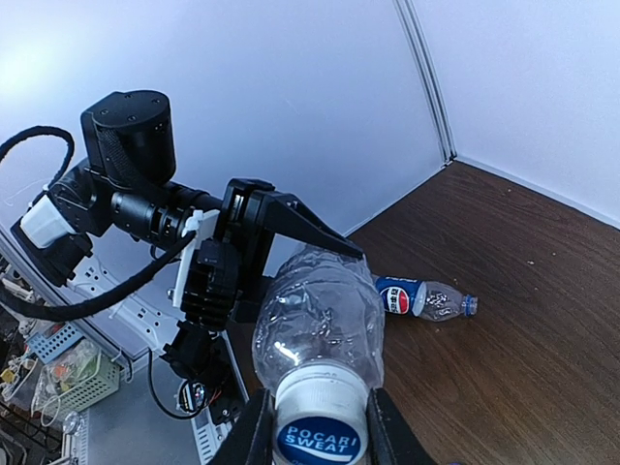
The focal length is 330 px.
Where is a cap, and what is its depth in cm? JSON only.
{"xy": [322, 397], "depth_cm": 8.3}
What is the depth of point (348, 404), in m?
0.082
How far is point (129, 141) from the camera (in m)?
0.191
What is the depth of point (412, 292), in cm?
48.7
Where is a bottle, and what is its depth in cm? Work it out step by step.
Pixel: (433, 300)
Edges: (422, 318), (426, 282)
Size in the image = sqrt((426 - 422)^2 + (318 - 282)^2) = 36 px
True size: about 5.6 cm
Depth = focal length * true size / size in the image = 330 * 5.6 / 36 = 51.3 cm
